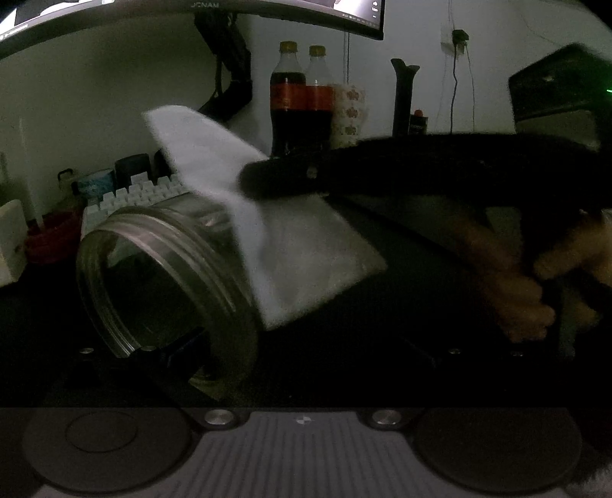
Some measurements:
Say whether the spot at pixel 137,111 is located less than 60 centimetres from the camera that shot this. Yep.
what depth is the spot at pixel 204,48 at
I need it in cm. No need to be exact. Roughly 42 centimetres.
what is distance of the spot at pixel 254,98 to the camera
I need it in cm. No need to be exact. Roughly 54 centimetres.
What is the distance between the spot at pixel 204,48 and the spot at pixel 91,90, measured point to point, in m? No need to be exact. Roughly 0.24 metres.
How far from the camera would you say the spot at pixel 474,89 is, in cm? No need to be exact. Roughly 92 centimetres.
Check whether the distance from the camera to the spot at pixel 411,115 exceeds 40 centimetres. Yep.
